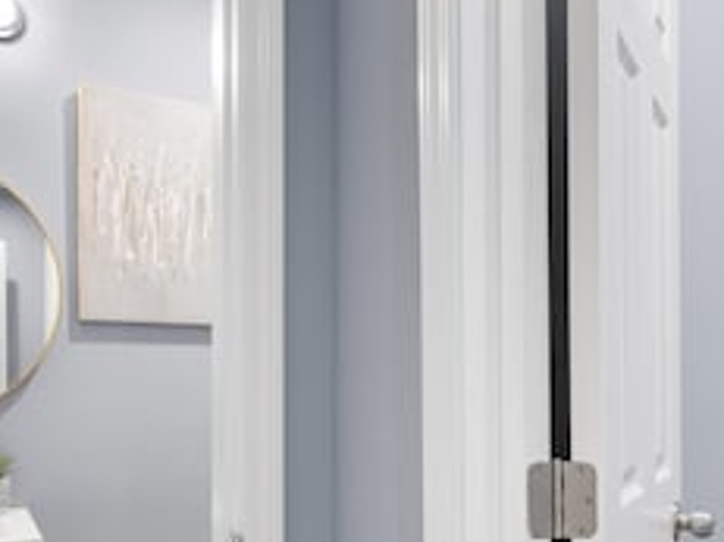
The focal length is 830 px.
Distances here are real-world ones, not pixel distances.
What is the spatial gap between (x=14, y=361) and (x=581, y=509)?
79.6 inches

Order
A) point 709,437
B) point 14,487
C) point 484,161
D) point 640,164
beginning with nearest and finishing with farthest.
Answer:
point 484,161
point 640,164
point 709,437
point 14,487

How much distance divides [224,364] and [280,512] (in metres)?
0.22

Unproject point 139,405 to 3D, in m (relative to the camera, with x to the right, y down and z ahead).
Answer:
(-0.71, 0.45, 2.65)

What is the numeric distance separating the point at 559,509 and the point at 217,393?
1.65 feet

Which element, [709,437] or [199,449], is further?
[199,449]

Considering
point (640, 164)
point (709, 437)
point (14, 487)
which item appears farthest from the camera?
point (14, 487)

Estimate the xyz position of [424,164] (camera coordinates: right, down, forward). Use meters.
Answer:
(0.07, -0.11, 0.95)

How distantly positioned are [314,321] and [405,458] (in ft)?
0.92

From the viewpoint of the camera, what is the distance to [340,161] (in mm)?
1219

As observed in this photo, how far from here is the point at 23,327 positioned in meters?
2.49

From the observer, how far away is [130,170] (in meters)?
2.70

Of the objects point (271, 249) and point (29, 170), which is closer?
point (271, 249)

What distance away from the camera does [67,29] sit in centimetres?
267

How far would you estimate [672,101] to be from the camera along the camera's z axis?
1.42 metres

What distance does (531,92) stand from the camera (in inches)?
38.0

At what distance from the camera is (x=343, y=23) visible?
1233 mm

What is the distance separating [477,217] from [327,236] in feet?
1.15

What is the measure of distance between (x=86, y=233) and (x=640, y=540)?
2032 mm

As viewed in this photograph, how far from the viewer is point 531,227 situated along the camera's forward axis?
934mm

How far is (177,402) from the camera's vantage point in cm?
271

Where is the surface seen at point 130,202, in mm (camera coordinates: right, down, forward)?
(-722, -197, 2690)
